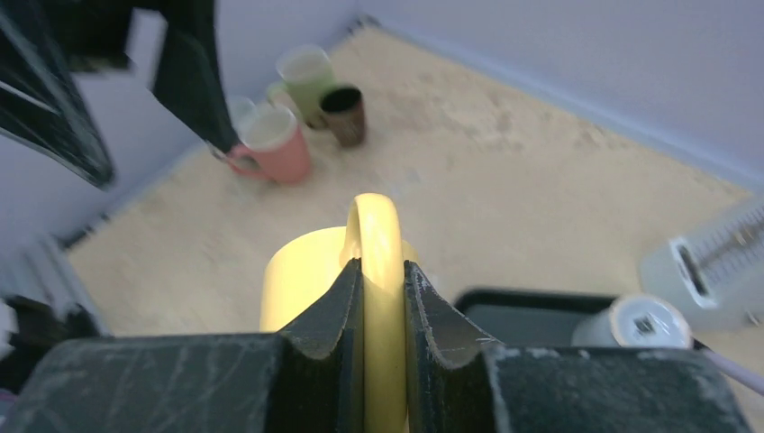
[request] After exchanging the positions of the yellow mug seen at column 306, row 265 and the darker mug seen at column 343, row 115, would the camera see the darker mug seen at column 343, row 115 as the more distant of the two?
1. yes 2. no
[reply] 2
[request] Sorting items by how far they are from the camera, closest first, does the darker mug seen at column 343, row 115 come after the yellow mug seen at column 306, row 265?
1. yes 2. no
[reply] 1
